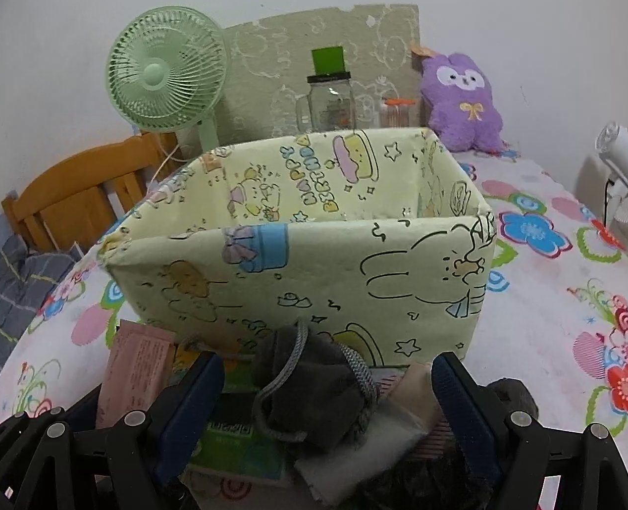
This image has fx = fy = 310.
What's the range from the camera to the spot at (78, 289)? 299 millimeters
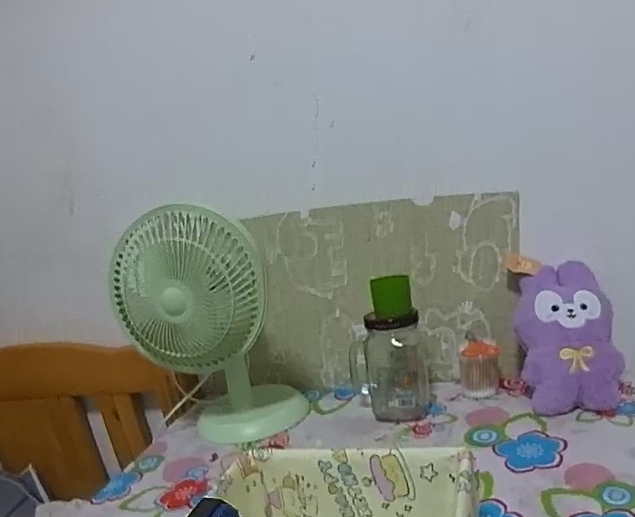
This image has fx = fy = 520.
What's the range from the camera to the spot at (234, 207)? 825 millimeters
